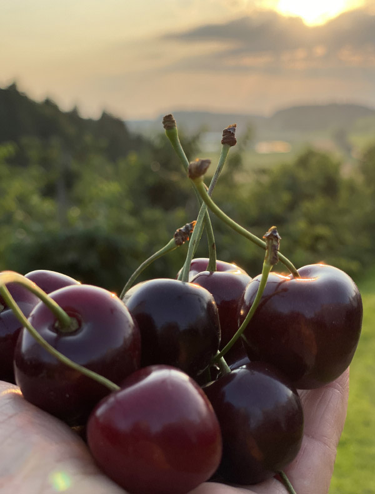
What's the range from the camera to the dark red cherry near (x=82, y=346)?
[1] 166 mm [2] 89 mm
1
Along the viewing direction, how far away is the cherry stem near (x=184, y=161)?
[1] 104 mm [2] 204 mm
2
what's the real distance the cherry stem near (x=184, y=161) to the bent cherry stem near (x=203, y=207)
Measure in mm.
14 mm
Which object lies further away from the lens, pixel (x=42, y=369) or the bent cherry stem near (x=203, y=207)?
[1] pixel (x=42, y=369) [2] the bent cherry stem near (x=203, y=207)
2
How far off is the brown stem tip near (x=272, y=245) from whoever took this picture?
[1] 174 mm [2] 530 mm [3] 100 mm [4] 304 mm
1
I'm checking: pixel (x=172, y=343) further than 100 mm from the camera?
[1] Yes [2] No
1
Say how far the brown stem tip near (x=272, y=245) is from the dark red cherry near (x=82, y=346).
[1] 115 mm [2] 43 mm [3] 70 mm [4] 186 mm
2
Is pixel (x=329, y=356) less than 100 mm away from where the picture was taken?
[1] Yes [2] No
2
